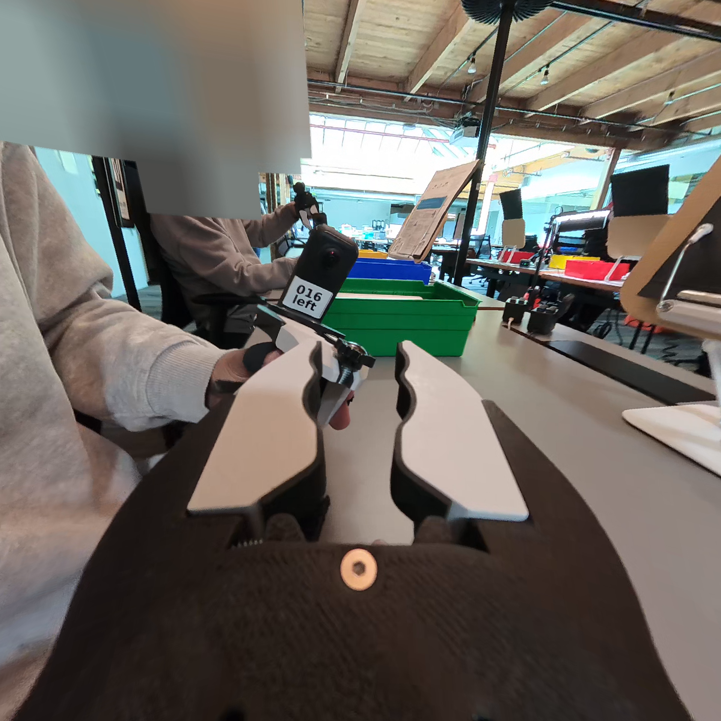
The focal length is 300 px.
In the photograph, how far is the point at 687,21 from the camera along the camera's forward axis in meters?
3.055

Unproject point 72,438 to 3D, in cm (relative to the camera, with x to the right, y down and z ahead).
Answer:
(-21.0, 5.7, 22.1)

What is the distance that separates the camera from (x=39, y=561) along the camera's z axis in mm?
157

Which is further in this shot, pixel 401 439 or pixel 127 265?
pixel 127 265

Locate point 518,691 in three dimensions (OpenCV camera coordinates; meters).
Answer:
(0.020, 0.043, 0.039)

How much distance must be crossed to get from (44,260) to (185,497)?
0.335 meters

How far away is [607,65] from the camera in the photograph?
422.3 cm

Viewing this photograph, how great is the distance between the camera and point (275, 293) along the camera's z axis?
100.2 cm

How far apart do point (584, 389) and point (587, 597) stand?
1.587 ft

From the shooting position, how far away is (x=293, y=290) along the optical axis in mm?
275

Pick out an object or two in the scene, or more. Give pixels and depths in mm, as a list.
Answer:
- green bin [398,320]: 483 mm
- screw [351,357]: 154 mm

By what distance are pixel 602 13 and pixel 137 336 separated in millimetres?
4872

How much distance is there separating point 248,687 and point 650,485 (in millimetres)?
364

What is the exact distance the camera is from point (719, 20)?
10.662 ft

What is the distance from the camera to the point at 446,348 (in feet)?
1.712

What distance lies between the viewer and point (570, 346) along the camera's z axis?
61.7 centimetres

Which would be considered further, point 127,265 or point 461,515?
point 127,265

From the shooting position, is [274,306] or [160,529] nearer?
[160,529]
